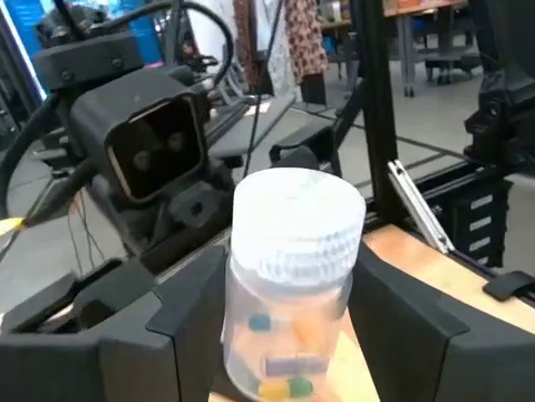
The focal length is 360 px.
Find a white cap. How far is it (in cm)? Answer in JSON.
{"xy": [299, 207], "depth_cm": 8.7}
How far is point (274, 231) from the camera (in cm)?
8.2
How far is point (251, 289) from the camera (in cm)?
9.1
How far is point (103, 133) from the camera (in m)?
0.158
